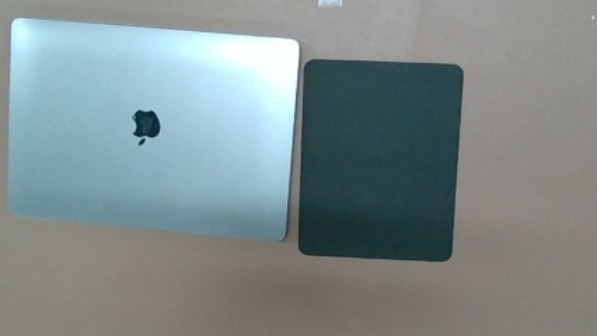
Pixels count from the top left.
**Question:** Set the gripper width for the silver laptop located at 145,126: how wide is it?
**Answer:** About 20.8 centimeters.

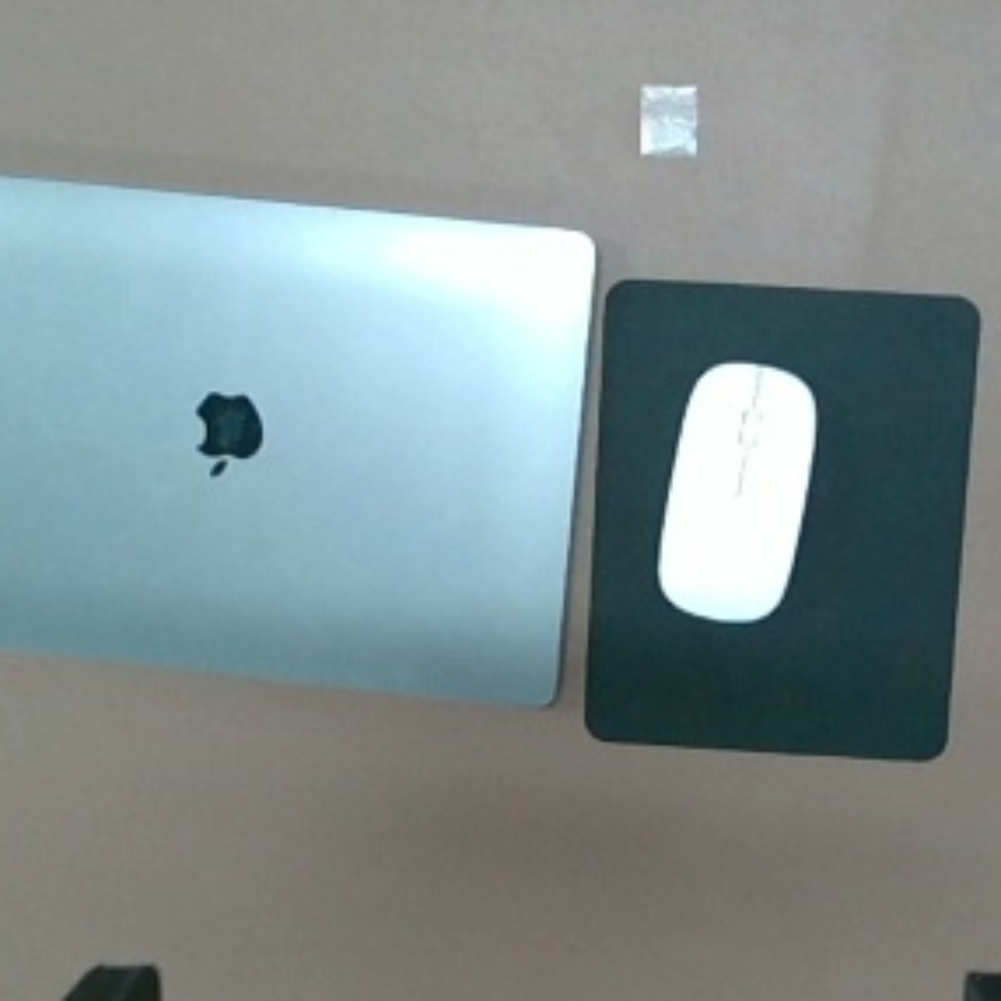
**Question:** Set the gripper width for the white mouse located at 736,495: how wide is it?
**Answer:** About 5.7 centimeters.

